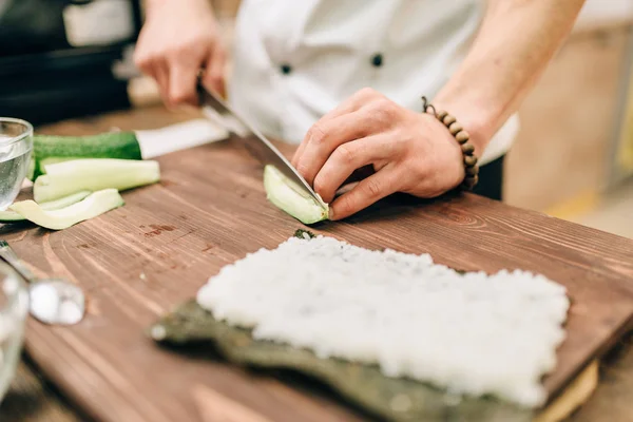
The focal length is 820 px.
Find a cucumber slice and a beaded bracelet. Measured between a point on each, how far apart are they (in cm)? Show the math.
Cucumber slice: at (93, 176), depth ≈ 58.5 cm
Beaded bracelet: at (462, 142), depth ≈ 54.8 cm
Difference across the image ≈ 25.7 cm
Depth difference = 58.5 - 54.8 = 3.7 cm
Straight-line distance = sqrt(difference across the image^2 + depth difference^2) = sqrt(25.7^2 + 3.7^2) = 26.0 cm
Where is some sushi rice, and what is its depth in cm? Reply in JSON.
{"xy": [400, 315], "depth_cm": 40.9}
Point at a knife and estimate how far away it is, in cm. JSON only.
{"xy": [249, 141], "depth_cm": 64.1}
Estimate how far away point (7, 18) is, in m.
0.735
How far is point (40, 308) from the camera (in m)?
0.430
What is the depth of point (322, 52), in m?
0.658
